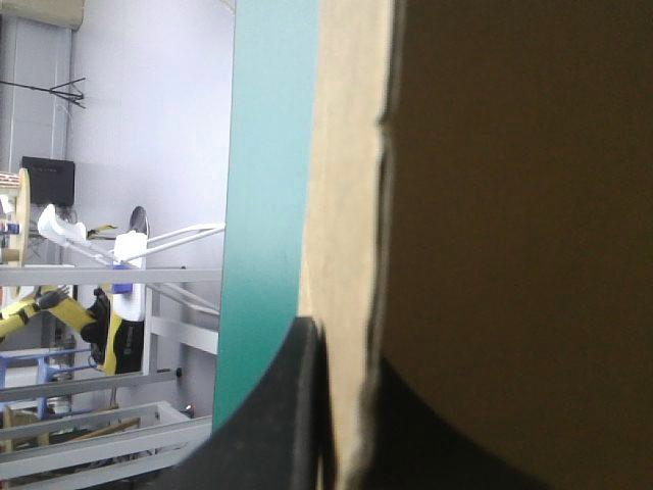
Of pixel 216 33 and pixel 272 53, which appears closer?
pixel 272 53

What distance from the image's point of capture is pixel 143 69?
2964 mm

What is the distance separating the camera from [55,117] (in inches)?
172.82

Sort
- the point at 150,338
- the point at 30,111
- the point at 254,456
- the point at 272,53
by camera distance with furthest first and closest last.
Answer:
the point at 30,111 → the point at 150,338 → the point at 272,53 → the point at 254,456

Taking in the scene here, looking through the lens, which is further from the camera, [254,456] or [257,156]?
[257,156]

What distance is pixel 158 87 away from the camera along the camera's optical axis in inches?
109.16

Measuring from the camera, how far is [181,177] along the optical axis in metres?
2.501

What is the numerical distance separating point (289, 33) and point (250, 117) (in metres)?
0.087

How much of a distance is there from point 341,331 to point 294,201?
1.047ft

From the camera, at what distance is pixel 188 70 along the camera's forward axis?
2.489m

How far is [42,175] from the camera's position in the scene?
406.8 cm

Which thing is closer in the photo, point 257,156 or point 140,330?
point 257,156

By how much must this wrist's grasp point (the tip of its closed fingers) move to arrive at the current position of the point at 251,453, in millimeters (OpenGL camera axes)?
(-11, 1, 54)

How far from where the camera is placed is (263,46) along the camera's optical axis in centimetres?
46.9

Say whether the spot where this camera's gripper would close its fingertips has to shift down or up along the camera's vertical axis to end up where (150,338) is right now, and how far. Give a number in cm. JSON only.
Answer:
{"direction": "down", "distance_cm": 49.9}

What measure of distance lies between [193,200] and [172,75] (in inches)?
28.73

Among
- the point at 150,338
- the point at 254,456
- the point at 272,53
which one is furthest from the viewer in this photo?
the point at 150,338

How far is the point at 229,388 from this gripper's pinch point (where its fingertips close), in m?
0.402

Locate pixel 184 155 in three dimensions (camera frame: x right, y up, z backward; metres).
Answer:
(-0.680, 0.315, -2.485)

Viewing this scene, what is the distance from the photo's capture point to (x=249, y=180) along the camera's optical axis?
47.7cm

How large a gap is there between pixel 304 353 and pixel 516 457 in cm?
5.9

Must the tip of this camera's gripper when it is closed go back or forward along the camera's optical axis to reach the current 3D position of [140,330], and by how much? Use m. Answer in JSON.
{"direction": "forward", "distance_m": 2.196}

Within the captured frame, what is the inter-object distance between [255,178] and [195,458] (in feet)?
1.352

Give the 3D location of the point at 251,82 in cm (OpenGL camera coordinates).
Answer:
(-6.8, 13.1, -48.1)

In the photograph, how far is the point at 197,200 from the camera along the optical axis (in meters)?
2.344

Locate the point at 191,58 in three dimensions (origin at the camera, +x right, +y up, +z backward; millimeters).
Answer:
(-637, 782, -2463)

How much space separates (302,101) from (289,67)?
0.039 meters
